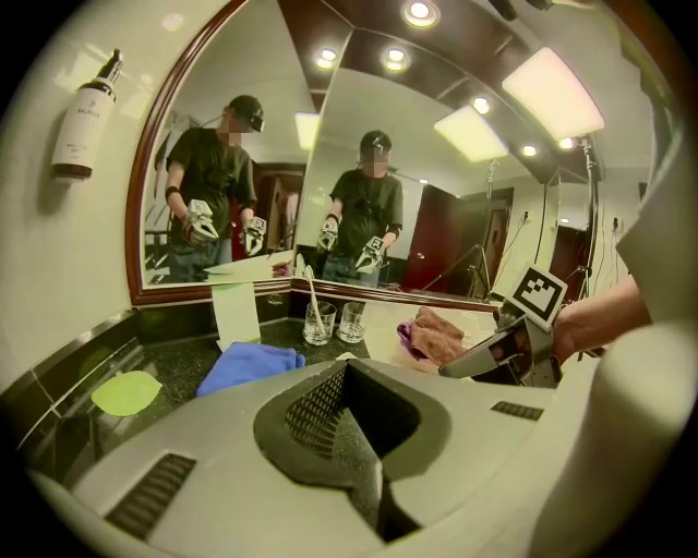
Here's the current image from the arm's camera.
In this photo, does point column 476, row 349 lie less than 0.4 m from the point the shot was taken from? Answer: Yes
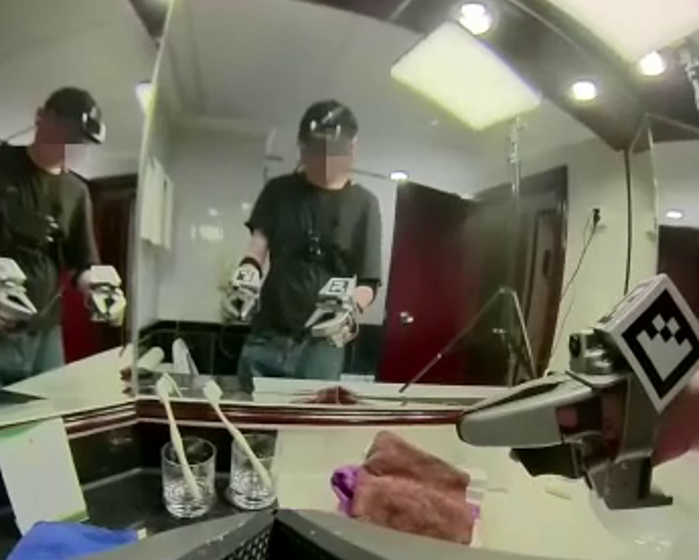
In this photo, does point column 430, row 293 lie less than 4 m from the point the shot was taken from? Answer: Yes
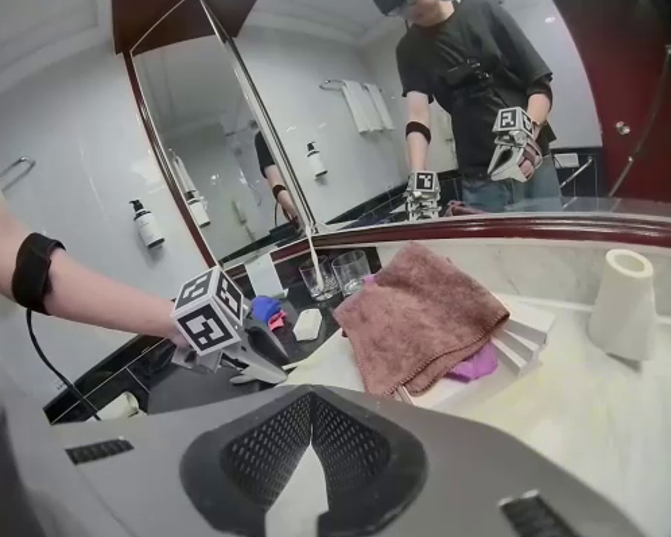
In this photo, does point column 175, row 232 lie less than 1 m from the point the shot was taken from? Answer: Yes
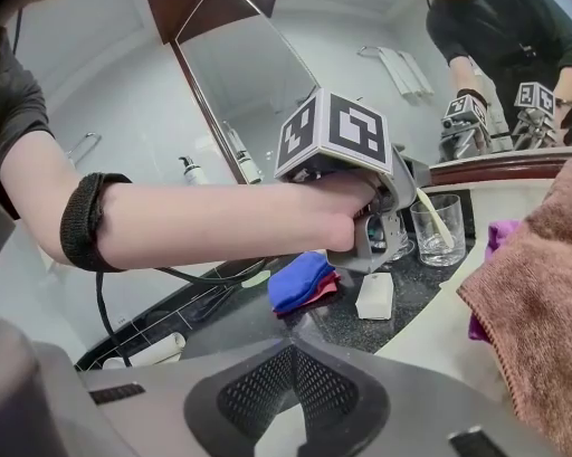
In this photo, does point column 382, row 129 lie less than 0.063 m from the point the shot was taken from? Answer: No
